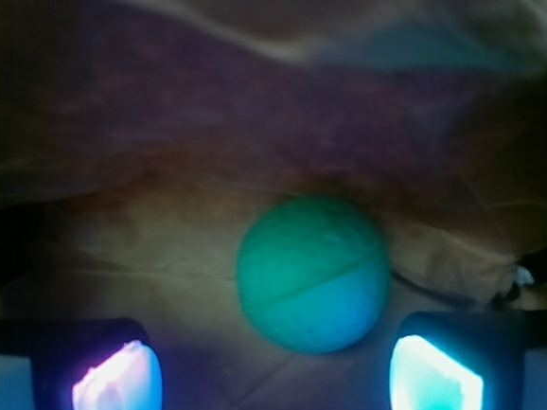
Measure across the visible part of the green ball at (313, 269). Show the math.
Real size ≈ 3.9 cm
Edge pixels: (313, 197), (313, 352)
Size in pixels = 352 - 197 = 155 px
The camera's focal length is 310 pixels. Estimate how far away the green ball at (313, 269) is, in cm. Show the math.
Depth = focal length * real size / size in pixels = 310 * 3.9 / 155 = 7.8 cm
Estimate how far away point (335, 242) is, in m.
0.073
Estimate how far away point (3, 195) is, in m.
0.067
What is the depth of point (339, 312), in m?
0.072
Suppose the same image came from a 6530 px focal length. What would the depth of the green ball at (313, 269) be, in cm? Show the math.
Depth = focal length * real size / size in pixels = 6530 * 3.9 / 155 = 164.3 cm
